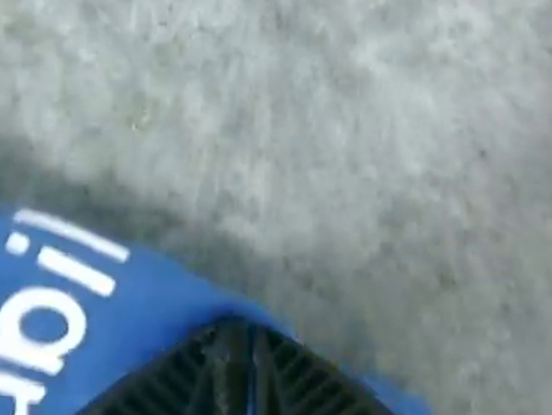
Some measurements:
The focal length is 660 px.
1. How far does the spot at (295, 260) lie from the point of view of this shot? Measure in centimetres. Return JSON.
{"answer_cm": 13.2}
2. i need the depth for the spot at (92, 239)
Measure in centimetres. Return JSON.
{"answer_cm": 12.2}
3. Depth to the spot at (406, 120), please. Measure in centimetres. Return JSON.
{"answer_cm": 12.8}
4. What distance is the spot at (192, 79) from the camera at? Measure in centimetres. Return JSON.
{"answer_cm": 12.2}
5. Depth to the spot at (261, 46), please. Measure in centimetres. Return JSON.
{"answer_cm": 12.2}
